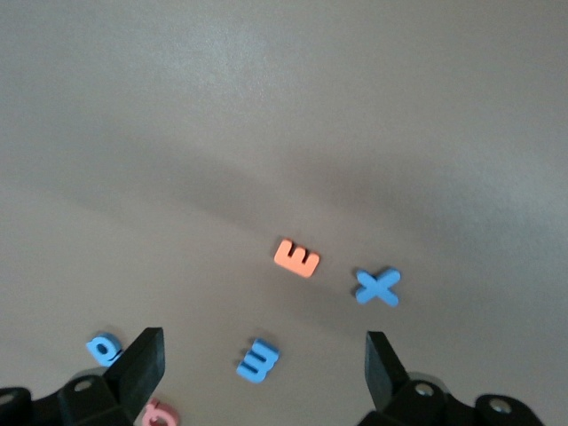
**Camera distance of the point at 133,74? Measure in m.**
0.248 meters.

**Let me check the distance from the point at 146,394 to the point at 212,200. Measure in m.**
0.156 meters.

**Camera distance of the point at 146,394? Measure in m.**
0.134 meters.

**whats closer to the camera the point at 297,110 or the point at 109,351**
The point at 297,110.

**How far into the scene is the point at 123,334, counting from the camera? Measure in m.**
0.306 meters.

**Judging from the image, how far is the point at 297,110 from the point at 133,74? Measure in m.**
0.123 meters.

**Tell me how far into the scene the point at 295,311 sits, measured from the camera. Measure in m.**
0.284 meters.

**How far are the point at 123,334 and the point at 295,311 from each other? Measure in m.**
0.157 meters.

